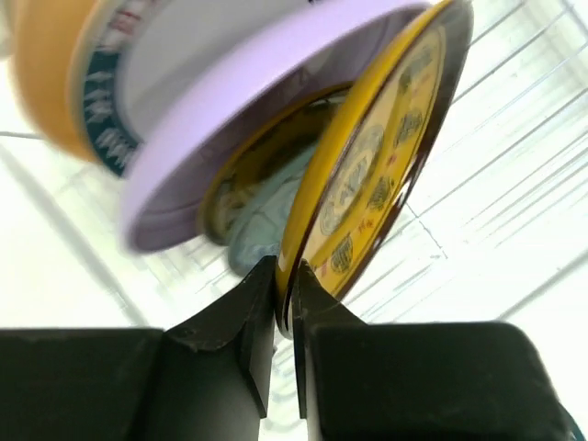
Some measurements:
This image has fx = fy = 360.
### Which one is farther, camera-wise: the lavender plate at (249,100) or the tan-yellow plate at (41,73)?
tan-yellow plate

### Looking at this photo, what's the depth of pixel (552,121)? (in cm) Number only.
30.1

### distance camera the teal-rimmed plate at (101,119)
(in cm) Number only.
18.4

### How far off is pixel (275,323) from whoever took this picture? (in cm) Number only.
12.2

